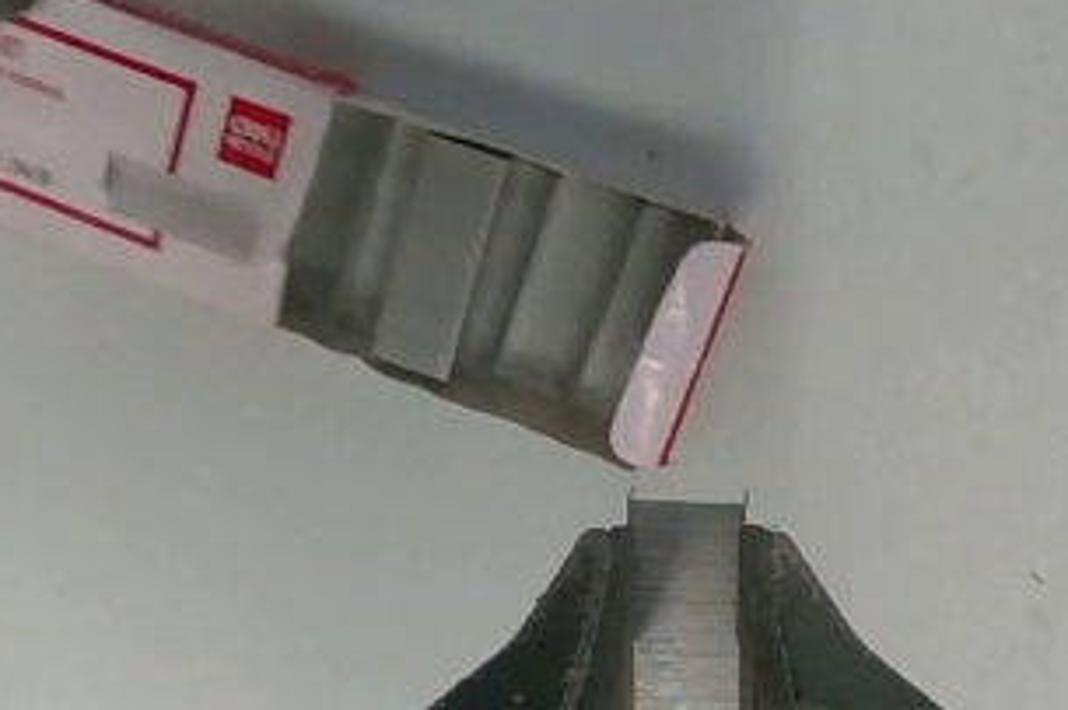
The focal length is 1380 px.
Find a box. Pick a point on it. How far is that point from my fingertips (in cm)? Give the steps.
Where the fingertips would meet: at (691, 567), depth ≈ 14.9 cm
Box: at (222, 173), depth ≈ 20.1 cm
Ahead = object depth - fingertip depth = 20.1 - 14.9 = 5.2 cm
Right of the fingertips ≈ -7.0 cm
Down from the fingertips ≈ -5.2 cm
Total distance = √(ahead² + right² + down²) = √(5.2² + (-7.0)² + (-5.2)²) = 10.2 cm
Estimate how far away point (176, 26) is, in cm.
20.1
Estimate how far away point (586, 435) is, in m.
0.21
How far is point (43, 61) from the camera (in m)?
0.20
